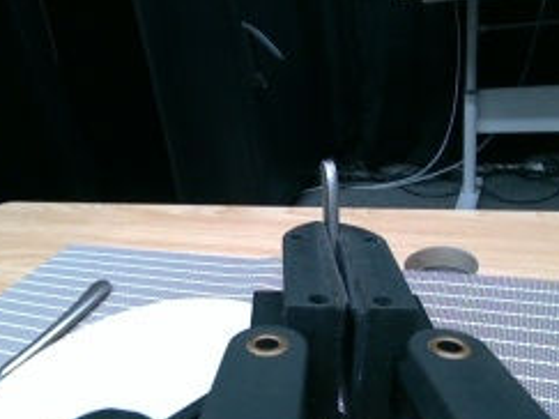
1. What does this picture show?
A black gripper holds a thin metal object over a table with a striped placemat, a white round item and another metal utensil.
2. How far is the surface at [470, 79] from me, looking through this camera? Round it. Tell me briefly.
Depth: 1.6 meters.
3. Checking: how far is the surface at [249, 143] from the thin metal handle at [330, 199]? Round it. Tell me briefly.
Looks like 1.5 meters.
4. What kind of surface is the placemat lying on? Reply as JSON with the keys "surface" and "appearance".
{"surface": "table", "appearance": "light wood"}
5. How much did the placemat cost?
Can't tell from the photo.
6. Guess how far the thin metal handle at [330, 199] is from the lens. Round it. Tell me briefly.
I'd say 0.1 meters.
